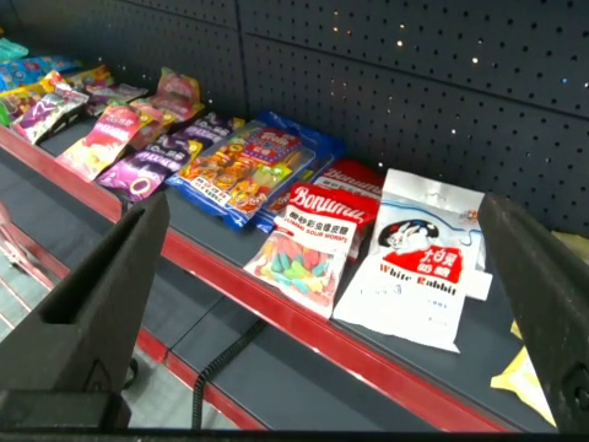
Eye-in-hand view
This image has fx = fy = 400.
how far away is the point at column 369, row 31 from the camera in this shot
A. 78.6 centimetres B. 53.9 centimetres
B
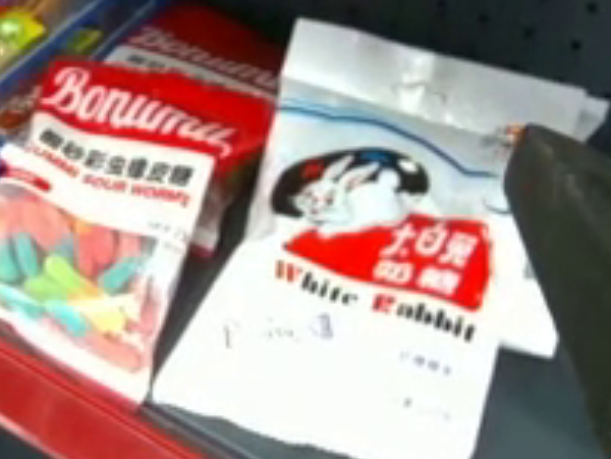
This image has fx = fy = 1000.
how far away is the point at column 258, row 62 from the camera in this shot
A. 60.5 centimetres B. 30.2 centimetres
A
